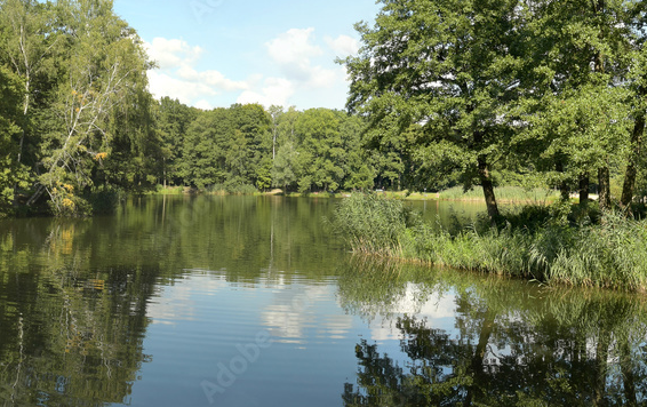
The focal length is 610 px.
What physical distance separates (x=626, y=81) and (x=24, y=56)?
4436cm

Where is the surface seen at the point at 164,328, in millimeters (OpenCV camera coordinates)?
(-3844, 2993, 14921)

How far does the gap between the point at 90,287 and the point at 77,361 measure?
7.84 m

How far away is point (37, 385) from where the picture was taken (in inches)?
416

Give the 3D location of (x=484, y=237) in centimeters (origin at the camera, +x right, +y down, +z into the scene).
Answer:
(624, 128, 2384)

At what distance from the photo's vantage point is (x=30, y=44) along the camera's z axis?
4885 centimetres

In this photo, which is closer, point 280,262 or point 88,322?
point 88,322

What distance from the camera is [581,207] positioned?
24.3m

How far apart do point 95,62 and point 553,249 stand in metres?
40.7

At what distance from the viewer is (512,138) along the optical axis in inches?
894

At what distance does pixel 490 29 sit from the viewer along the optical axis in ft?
81.1

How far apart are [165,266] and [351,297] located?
27.8ft

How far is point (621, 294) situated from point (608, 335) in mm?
5445

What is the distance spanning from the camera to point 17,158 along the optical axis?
152 feet

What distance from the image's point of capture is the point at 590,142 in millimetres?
19411

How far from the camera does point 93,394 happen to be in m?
10.3

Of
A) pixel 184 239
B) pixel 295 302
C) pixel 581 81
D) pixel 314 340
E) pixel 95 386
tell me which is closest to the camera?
pixel 95 386

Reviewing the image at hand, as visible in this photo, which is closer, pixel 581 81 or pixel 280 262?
pixel 581 81

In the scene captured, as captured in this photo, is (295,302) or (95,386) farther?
(295,302)

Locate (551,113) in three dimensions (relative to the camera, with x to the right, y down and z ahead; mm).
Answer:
(7673, -3038, 20357)

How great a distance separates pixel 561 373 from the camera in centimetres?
1184

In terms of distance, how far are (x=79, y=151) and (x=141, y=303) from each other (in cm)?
3648

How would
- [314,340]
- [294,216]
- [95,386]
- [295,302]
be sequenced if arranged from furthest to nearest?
[294,216], [295,302], [314,340], [95,386]
